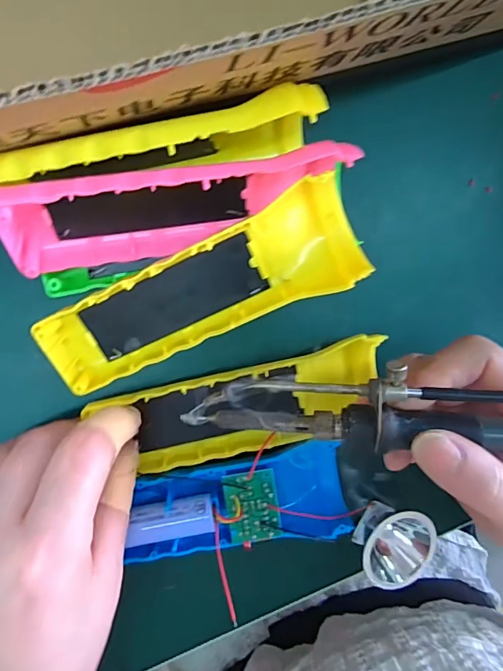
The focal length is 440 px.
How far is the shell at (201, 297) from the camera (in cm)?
20.8
